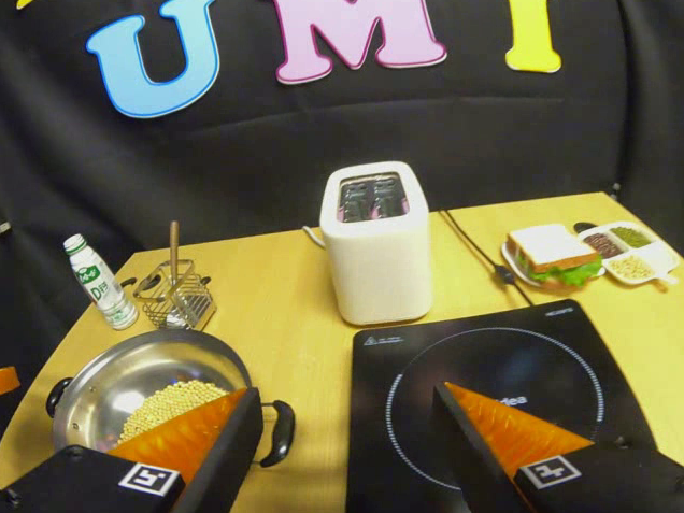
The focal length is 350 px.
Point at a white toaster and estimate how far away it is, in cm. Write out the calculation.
Position in the image: (376, 232)
Opposite edges: (327, 249), (429, 236)
Size in the image = √((429 - 327)² + (249 - 236)²) = 103 px
Real size ≈ 11.7 cm
Depth = focal length × real size / size in the image = 350 × 11.7 / 103 = 39.8 cm
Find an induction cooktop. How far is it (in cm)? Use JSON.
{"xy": [525, 354], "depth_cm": 29.9}
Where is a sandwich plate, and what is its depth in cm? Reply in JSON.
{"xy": [510, 259], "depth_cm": 50.6}
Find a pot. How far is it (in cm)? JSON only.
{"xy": [166, 356], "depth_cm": 38.4}
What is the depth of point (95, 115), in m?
0.62
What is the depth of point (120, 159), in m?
0.70
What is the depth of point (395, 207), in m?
0.42
